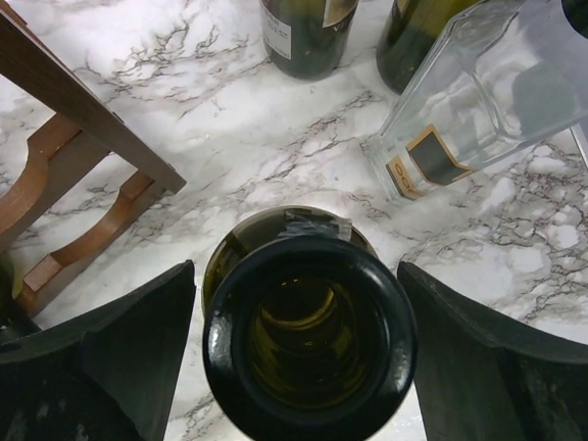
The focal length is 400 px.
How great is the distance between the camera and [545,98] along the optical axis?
15.4 centimetres

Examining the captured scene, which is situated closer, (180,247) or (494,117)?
(494,117)

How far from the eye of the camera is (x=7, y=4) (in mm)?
360

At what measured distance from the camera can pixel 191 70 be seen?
1.187 ft

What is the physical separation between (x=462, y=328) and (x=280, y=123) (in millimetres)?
298

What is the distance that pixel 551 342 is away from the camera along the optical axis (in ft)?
0.24

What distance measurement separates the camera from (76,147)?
8.09 inches

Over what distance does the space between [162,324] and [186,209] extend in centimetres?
23.6

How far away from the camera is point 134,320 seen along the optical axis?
10.1 cm

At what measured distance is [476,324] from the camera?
87mm

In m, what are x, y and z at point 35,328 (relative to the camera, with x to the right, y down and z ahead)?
(-0.192, 0.080, 0.302)

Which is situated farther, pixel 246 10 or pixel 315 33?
pixel 246 10

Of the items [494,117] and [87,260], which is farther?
[87,260]

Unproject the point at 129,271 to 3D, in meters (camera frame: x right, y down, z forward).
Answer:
(-0.138, 0.042, 0.339)

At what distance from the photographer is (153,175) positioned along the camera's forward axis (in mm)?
286

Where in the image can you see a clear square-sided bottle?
(491, 87)

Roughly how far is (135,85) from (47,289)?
185 millimetres

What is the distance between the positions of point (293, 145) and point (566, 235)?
261 mm
